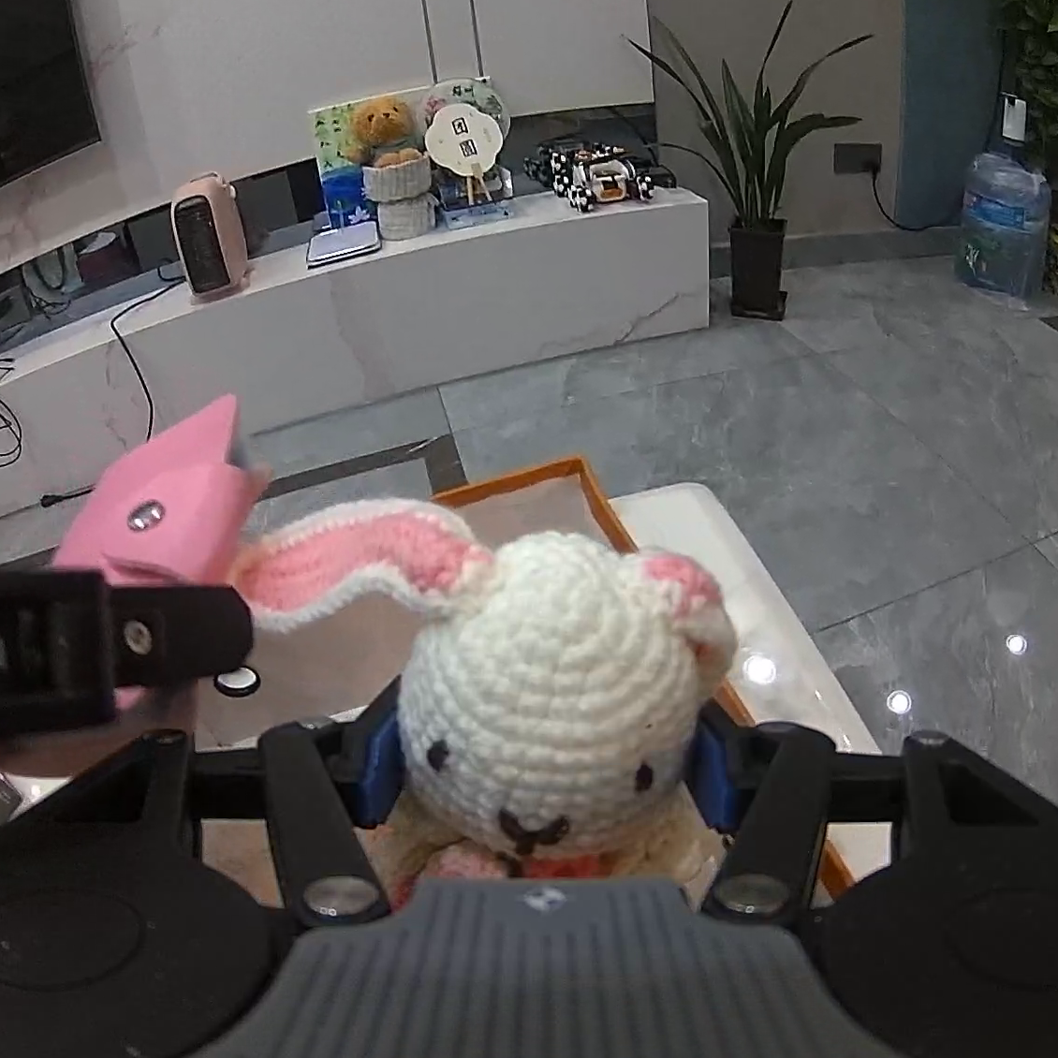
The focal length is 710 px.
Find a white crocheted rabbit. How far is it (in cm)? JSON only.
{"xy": [563, 667], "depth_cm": 9.9}
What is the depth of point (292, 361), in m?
1.31
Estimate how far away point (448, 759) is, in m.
0.10
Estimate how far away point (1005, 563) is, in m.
0.90
